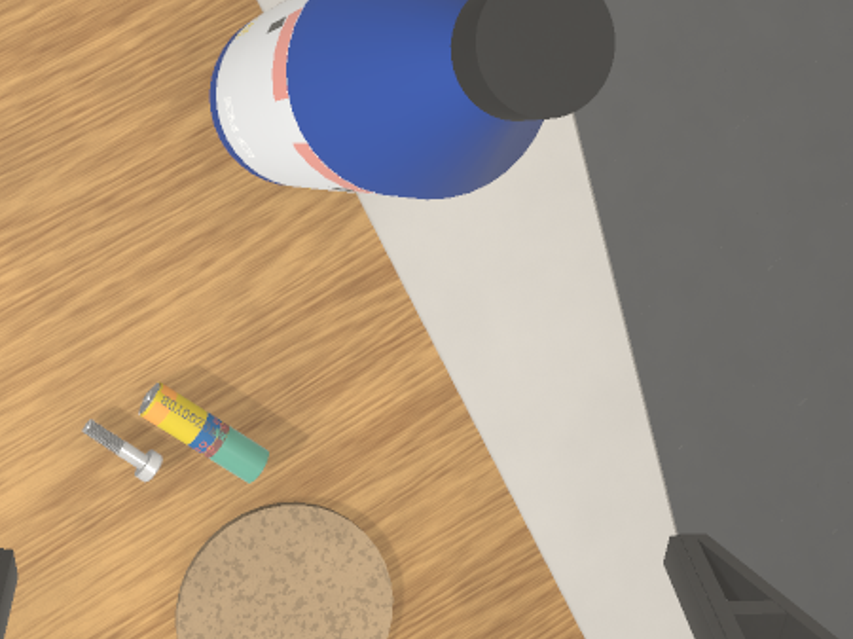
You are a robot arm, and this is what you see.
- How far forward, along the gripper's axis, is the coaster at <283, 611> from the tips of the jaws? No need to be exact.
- 19cm
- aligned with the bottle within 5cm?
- yep
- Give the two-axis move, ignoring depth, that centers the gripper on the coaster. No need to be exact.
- left 0cm; down 23cm
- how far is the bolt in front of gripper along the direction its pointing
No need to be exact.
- 20cm
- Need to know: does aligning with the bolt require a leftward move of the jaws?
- yep
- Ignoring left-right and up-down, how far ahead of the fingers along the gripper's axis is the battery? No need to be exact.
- 21cm
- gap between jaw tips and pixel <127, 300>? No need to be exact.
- 27cm
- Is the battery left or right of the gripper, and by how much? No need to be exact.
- left 3cm
